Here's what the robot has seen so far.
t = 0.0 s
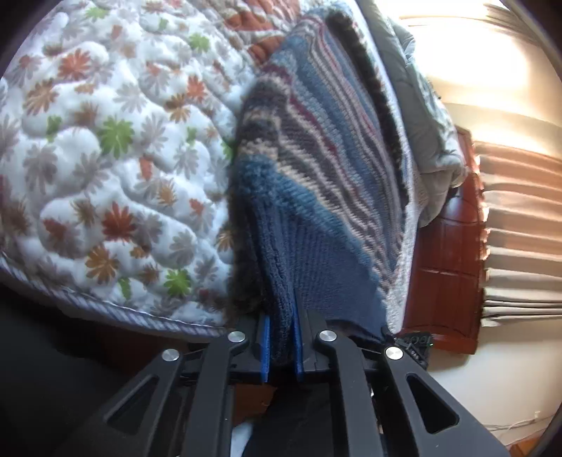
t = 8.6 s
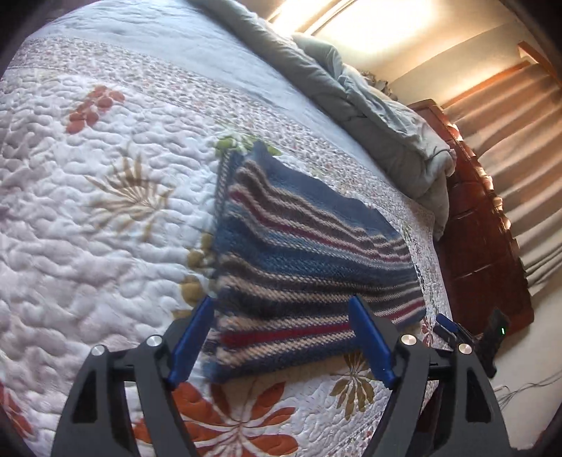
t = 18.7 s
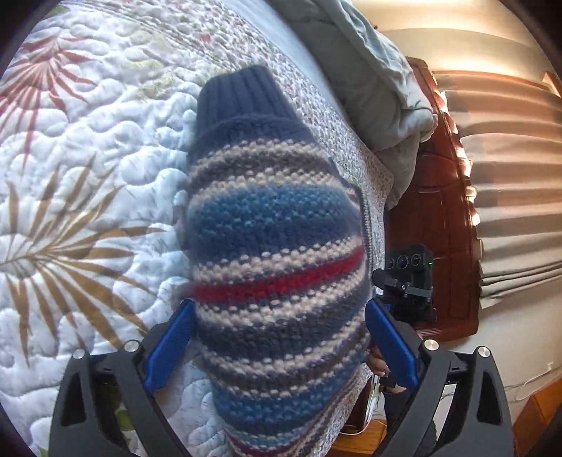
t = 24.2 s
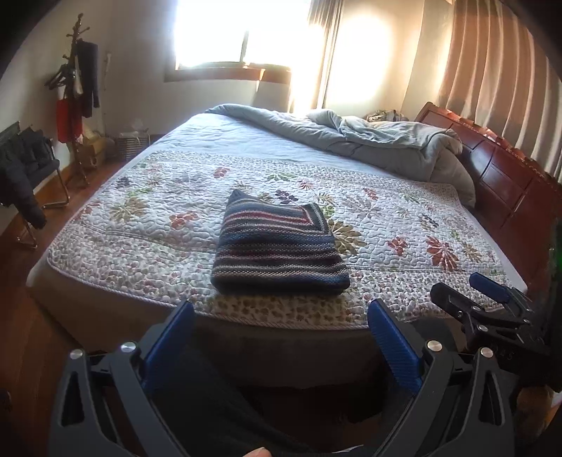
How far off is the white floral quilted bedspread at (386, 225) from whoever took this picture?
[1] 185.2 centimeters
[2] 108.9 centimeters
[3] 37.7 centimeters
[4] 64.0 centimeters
[4]
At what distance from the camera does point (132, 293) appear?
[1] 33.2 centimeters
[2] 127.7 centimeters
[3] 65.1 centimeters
[1]
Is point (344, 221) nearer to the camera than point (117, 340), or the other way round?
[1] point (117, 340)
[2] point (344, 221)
[1]
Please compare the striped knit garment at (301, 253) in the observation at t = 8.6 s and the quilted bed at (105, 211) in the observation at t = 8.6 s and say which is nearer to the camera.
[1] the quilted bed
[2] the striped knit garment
[1]
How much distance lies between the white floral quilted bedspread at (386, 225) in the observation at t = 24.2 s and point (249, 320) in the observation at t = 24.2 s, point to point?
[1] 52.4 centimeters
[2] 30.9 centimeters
[1]
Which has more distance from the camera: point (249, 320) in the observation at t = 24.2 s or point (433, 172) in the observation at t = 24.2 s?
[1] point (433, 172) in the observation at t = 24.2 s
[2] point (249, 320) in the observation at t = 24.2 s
[1]
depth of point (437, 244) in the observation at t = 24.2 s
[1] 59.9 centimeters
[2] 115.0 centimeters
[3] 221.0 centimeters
[1]
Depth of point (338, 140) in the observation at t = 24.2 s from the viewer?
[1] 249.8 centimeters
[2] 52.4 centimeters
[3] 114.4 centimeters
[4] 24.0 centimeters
[3]
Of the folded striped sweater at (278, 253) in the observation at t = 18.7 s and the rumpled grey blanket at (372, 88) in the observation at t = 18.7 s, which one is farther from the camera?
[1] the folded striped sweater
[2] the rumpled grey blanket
[2]
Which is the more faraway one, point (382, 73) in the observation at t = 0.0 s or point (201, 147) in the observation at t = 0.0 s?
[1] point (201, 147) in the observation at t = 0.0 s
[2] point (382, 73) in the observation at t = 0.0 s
[2]
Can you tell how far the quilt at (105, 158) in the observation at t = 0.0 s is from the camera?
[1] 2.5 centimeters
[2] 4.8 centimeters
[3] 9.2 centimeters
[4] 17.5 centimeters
[2]
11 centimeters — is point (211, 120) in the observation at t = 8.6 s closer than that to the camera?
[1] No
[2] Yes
[1]
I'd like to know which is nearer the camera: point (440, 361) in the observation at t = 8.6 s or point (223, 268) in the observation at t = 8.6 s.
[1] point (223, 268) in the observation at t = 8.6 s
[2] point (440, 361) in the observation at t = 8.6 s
[2]
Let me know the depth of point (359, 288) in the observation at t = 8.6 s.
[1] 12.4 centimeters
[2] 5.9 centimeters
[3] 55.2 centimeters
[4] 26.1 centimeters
[4]
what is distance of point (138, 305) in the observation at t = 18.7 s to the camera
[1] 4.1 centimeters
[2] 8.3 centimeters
[2]
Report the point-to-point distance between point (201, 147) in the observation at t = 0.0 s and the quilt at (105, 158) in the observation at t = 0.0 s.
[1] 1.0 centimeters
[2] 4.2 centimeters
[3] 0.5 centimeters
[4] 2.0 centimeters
[2]
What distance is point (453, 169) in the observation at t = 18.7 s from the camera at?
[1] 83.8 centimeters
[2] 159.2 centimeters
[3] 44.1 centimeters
[1]
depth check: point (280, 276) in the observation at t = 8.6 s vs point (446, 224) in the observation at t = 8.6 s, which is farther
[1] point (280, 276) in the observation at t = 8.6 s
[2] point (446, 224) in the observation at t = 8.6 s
[2]
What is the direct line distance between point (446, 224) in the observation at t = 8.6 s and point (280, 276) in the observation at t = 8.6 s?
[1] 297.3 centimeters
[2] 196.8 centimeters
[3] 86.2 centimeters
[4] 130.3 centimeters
[4]
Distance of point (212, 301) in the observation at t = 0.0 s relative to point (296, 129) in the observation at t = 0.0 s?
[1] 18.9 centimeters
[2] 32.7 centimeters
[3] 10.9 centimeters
[3]
